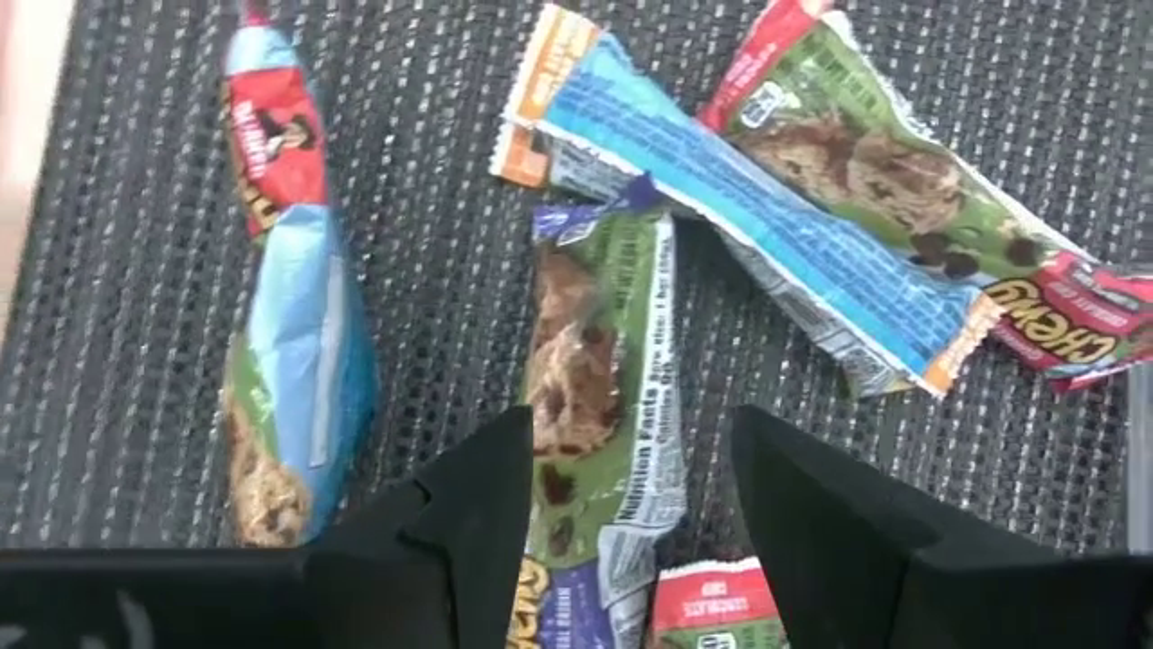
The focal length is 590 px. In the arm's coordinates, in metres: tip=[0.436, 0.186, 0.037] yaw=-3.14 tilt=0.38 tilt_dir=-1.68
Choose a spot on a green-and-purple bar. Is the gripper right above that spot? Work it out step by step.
Green-and-purple bar: pixel (604, 397)
Spot straight below the gripper: (625, 415)
Gap right in the picture ≈ -0.005 m
Gap up in the picture ≈ 0.004 m
Picture right, in the arm's axes = (cos(yaw), sin(yaw)) = (cos(-3.14), sin(-3.14)) = (-1.000, -0.002)
Picture up, in the arm's axes = (-sin(yaw), cos(yaw)) = (0.002, -1.000)
Move = gap right × picture right + gap up × picture up = -0.005 × (-1.000, -0.002) + 0.004 × (0.002, -1.000) = (0.005, -0.004) m
Target = tip + move = (0.436, 0.186) + (0.005, -0.004) = (0.441, 0.182) m
Distance to move = √(0.005² + (-0.004)²) = 0.006 m
Lined up (within 0.02 m)? 0.006 < 0.02, so yes
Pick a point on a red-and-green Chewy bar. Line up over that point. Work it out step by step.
Red-and-green Chewy bar: pixel (885, 172)
Spot straight below the gripper: (625, 415)
Gap right in the picture ≈ 0.063 m
Gap up in the picture ≈ 0.056 m
Picture right, in the arm's axes = (cos(yaw), sin(yaw)) = (cos(-3.14), sin(-3.14)) = (-1.000, -0.002)
Picture up, in the arm's axes = (-sin(yaw), cos(yaw)) = (0.002, -1.000)
Move = gap right × picture right + gap up × picture up = 0.063 × (-1.000, -0.002) + 0.056 × (0.002, -1.000) = (-0.063, -0.056) m
Target = tip + move = (0.436, 0.186) + (-0.063, -0.056) = (0.373, 0.130) m
Distance to move = √((-0.063)² + (-0.056)²) = 0.084 m
Lined up before moving (within 0.02 m)? 0.084 ≥ 0.02, so no
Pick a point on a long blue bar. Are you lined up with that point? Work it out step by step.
Long blue bar: pixel (757, 215)
Spot straight below the gripper: (625, 415)
Gap right in the picture ≈ 0.029 m
Gap up in the picture ≈ 0.044 m
Picture right, in the arm's axes = (cos(yaw), sin(yaw)) = (cos(-3.14), sin(-3.14)) = (-1.000, -0.002)
Picture up, in the arm's axes = (-sin(yaw), cos(yaw)) = (0.002, -1.000)
Move = gap right × picture right + gap up × picture up = 0.029 × (-1.000, -0.002) + 0.044 × (0.002, -1.000) = (-0.029, -0.044) m
Target = tip + move = (0.436, 0.186) + (-0.029, -0.044) = (0.407, 0.142) m
Distance to move = √((-0.029)² + (-0.044)²) = 0.053 m
Lined up (within 0.02 m)? 0.053 ≥ 0.02, so no
